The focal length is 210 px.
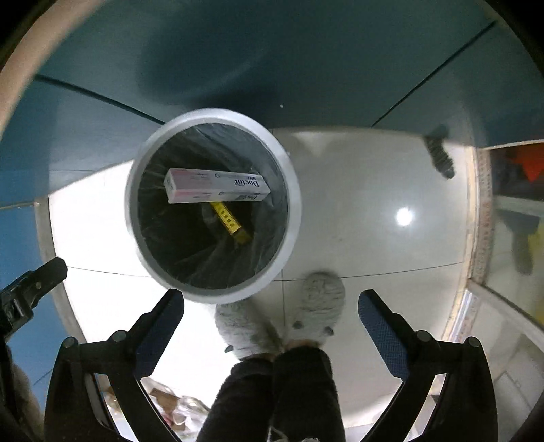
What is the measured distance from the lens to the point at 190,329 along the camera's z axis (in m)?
0.494

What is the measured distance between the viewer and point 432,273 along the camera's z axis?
16.58 inches

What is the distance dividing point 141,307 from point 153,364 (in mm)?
581

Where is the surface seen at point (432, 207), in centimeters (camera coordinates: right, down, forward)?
(37.0, -4.1, 39.3)

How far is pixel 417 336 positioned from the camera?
2.54 inches

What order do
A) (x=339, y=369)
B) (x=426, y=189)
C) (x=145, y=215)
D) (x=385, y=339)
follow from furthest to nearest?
(x=339, y=369) > (x=426, y=189) > (x=145, y=215) > (x=385, y=339)

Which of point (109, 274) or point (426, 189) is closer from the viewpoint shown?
point (426, 189)

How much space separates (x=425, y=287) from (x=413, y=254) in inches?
4.33

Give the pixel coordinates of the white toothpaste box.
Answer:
(217, 186)

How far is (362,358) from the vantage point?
0.471m

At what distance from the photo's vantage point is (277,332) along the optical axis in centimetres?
48.0

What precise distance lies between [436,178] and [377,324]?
1.530 ft

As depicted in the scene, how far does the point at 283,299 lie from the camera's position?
0.467 m

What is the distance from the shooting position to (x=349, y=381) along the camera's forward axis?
0.491 m

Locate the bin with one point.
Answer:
(135, 234)

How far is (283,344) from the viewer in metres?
0.458

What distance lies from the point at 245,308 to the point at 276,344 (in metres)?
0.120

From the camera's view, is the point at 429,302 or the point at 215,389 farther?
the point at 215,389

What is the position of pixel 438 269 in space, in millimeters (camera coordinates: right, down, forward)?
(425, 114, 418)
